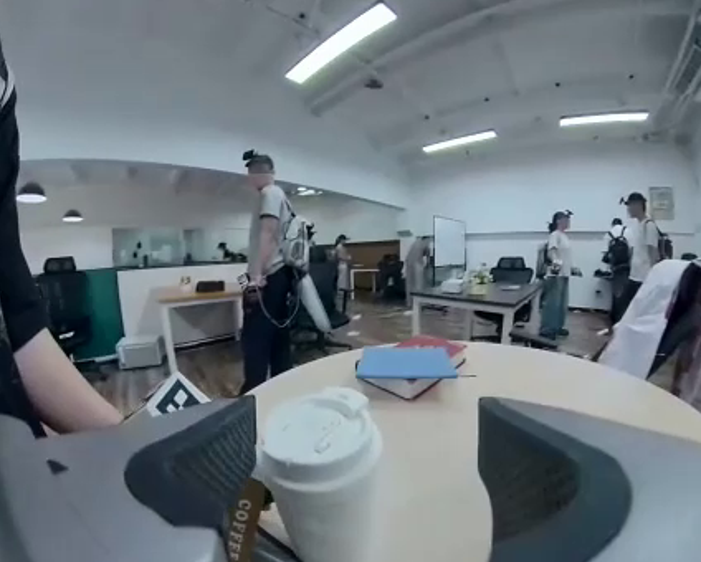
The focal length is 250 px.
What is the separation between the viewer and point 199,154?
2804 mm

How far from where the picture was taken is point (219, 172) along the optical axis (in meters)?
3.087

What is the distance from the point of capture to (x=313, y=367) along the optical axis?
0.700 meters

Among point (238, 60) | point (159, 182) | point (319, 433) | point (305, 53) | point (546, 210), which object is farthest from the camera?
point (546, 210)

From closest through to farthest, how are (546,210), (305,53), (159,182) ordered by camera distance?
1. (305,53)
2. (159,182)
3. (546,210)

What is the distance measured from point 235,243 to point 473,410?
13.896 feet

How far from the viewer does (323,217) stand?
19.247ft

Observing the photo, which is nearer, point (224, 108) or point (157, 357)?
point (157, 357)

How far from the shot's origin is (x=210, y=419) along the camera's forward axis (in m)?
0.068

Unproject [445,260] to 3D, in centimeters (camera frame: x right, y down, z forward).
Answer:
(180.9, -39.1, 454.9)

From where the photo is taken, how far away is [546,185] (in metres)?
3.728

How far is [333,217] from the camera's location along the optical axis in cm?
598.3

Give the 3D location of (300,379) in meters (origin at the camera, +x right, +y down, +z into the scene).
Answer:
(-0.133, 0.259, 0.630)

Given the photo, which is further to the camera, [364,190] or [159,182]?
[364,190]

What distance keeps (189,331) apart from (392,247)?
14.948 ft

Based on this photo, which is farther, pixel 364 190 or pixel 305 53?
pixel 364 190

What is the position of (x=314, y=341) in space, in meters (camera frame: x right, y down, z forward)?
(-0.414, 0.702, 2.855)

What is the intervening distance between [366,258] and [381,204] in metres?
1.478

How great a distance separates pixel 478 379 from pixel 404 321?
3.467 m

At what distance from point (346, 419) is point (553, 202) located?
5.353m

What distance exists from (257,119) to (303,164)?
3.311ft

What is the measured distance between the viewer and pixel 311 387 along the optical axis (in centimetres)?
58.5

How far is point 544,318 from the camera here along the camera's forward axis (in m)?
2.783
